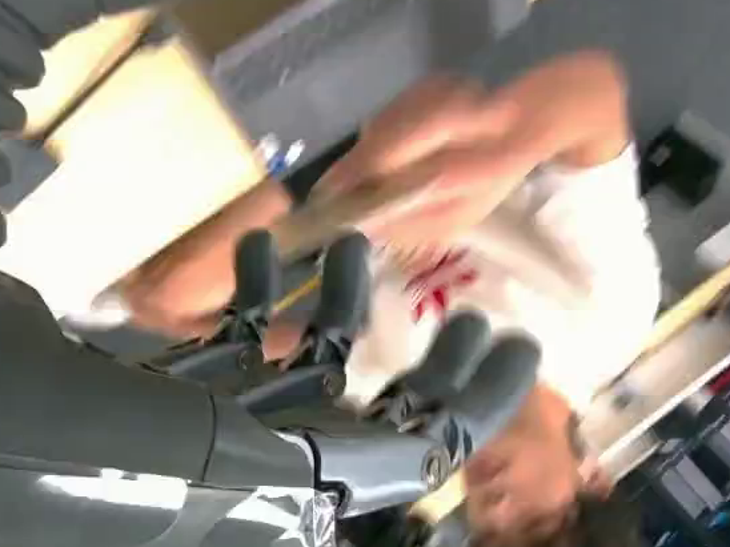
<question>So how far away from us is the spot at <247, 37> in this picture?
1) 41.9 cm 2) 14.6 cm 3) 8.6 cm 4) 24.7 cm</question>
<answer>4)</answer>
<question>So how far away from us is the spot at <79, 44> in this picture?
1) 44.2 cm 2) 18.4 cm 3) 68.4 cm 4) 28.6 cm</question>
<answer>1)</answer>
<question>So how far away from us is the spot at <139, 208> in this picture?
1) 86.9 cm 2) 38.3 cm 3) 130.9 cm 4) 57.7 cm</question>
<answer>4)</answer>
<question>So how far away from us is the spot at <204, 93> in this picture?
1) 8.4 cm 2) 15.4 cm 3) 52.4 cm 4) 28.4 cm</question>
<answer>3)</answer>
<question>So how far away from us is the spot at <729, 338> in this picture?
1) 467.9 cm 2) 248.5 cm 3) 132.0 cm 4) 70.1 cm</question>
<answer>2)</answer>
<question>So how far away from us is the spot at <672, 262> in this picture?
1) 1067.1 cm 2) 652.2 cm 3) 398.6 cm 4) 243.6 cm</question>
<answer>4)</answer>
